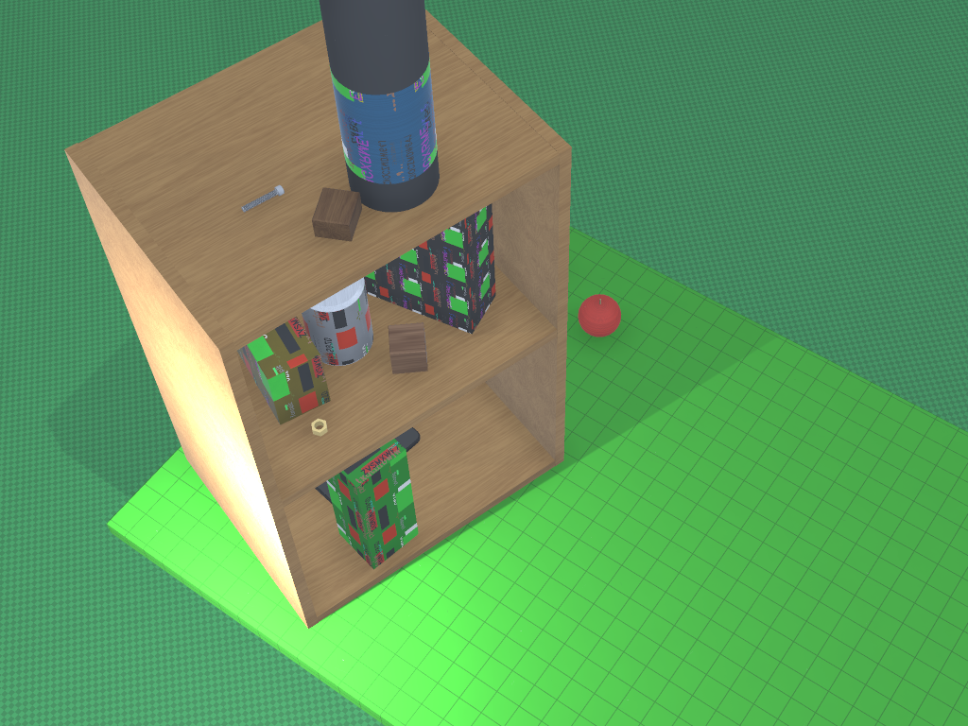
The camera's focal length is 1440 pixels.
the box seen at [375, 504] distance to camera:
170 centimeters.
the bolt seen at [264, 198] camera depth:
138 centimeters.
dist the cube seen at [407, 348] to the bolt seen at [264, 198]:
28 centimeters.
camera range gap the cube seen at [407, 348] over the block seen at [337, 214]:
25 centimeters.
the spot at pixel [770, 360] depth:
198 centimeters.
